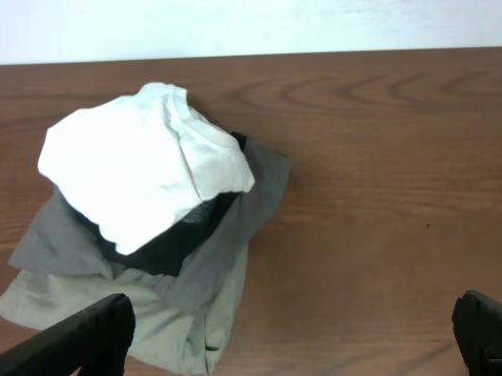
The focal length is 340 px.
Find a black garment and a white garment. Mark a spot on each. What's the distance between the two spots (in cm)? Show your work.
Black garment: at (159, 257), depth ≈ 38.4 cm
White garment: at (138, 161), depth ≈ 37.5 cm
Difference in the image plane ≈ 11.0 cm
Depth difference = 38.4 - 37.5 = 0.9 cm
Distance = √(difference in the image plane² + depth difference²) = √(11.0² + 0.9²) = 11.0 cm
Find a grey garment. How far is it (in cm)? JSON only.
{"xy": [56, 251], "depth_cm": 40.9}
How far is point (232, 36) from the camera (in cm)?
61.0
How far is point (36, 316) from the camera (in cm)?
40.8
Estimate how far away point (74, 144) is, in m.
0.374
